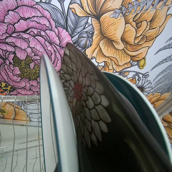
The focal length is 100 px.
* **fingertips to the dark teal plate seen at (x=139, y=97):** 7.9 cm
* **Euclidean distance to the white teal-rimmed plate seen at (x=52, y=111) from fingertips:** 4.9 cm
